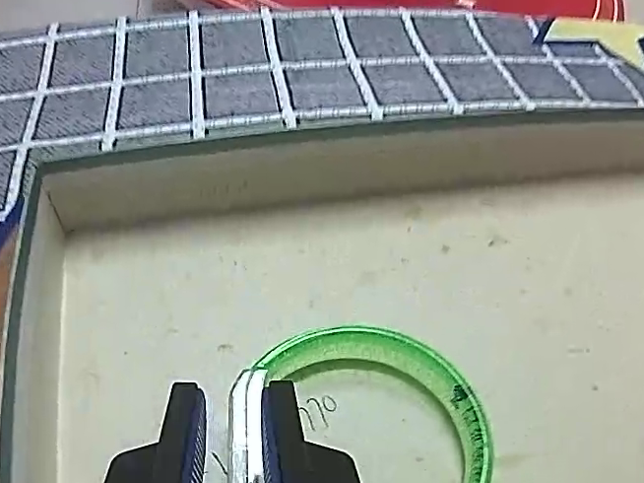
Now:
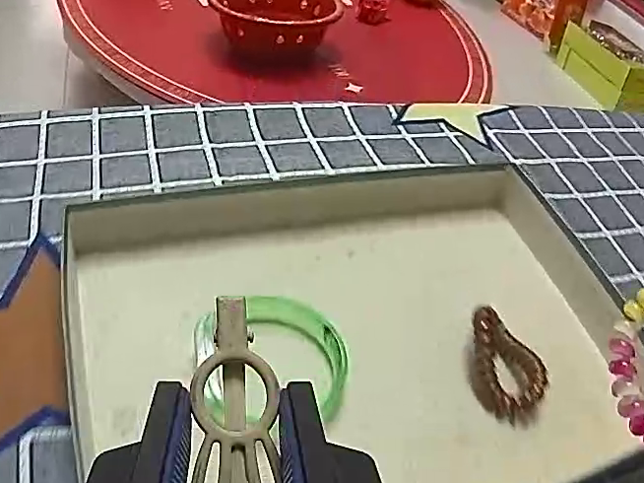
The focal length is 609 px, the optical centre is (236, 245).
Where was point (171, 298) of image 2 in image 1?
[209, 309]
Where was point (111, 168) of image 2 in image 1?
[136, 99]
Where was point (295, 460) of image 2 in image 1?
on the gripper
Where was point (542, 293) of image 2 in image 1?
out of view
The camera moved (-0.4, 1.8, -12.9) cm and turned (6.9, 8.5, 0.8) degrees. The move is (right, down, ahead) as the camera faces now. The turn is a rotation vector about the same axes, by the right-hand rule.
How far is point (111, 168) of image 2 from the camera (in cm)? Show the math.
In image 1: (136, 99)
Lens distortion: small
Corrected for the turn = (136, 99) rotated by (-6.9, -8.5, -0.8) degrees = (42, 173)
Parallax in x = 42 - 111 = -69 px
Pixels from centre = 42 - 236 = -194 px
Depth = (focal length * move right - pixels from centre * move ahead) / parallax = (609 * (-0.4) - (-194) * (-12.9)) / (-69) = (-243.6 - 2502.6) / (-69) = -2746.2 / (-69) = 39.8 cm
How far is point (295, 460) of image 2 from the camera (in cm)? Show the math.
In image 1: it moves with the camera, so can't triangulate
Estimated depth: about 9.2 cm
